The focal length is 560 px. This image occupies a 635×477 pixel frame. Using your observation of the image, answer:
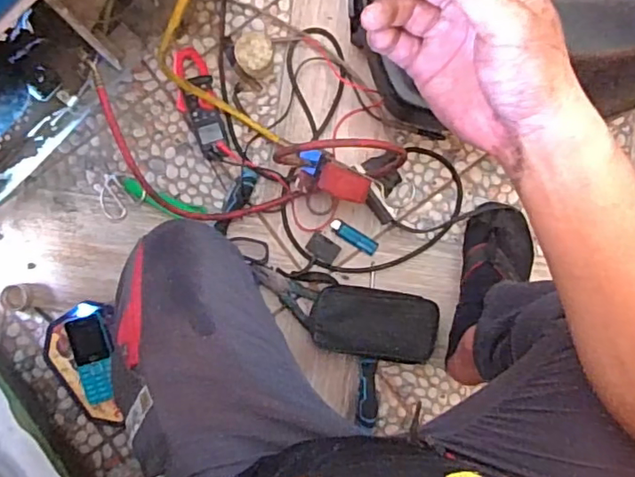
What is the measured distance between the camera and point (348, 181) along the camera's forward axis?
780mm

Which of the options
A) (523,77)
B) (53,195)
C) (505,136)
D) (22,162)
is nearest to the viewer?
(523,77)

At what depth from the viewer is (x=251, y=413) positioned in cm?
57.5

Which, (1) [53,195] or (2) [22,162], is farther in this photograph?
(1) [53,195]

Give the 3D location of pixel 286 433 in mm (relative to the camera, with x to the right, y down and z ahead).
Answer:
(-31, 198, 571)

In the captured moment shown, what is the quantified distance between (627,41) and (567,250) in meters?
0.412

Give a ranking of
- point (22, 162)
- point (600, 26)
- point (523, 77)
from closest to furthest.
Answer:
point (523, 77) < point (600, 26) < point (22, 162)

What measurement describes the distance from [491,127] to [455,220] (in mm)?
568

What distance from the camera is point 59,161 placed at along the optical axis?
34.74 inches

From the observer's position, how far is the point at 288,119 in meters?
0.894

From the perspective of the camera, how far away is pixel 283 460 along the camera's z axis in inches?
19.68

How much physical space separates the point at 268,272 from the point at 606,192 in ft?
2.006

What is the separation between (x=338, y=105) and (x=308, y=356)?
1.314 ft

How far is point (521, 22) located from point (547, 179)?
9.5 cm

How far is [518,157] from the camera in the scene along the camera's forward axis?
33.9 centimetres

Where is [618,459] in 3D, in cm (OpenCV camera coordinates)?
(23.5, 17.3, 43.8)

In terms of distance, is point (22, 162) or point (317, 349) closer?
point (22, 162)

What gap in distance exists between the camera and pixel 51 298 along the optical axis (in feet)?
2.877

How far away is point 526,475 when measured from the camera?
1.475ft

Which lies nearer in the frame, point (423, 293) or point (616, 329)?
point (616, 329)

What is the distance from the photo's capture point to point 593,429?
0.448 metres

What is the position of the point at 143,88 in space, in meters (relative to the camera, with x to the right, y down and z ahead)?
(-0.276, -0.239, 0.892)

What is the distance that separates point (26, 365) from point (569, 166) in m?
0.853
